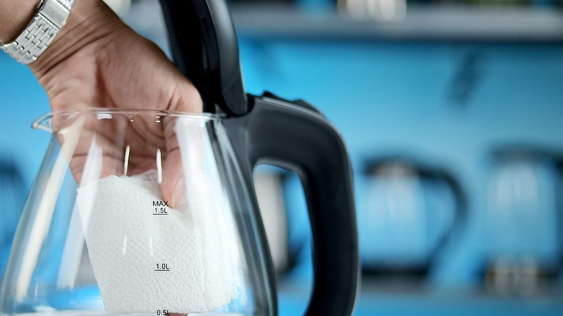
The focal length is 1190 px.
Q1. What's the spatial distance between the point at [452, 72] and the point at [319, 23]? Use cm. Answer in JSON.
A1. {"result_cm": 29}

Q2. How much distance separates the camera from the electric kettle located at [171, 252]? Use cm. Answer in JSON.
A2. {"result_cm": 63}

Q3. Which is farther from the spot the photo was taken from, the black kettle lid located at [197, 27] or the point at [319, 23]? Answer in JSON.
A3. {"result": "point at [319, 23]"}

Q4. Depth of the point at [452, 72] from the viewer? Use cm. Answer in JSON.
A4. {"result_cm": 169}

Q5. What's the camera's distance to the silver wristwatch? Use cm. Answer in JSON.
A5. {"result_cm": 72}

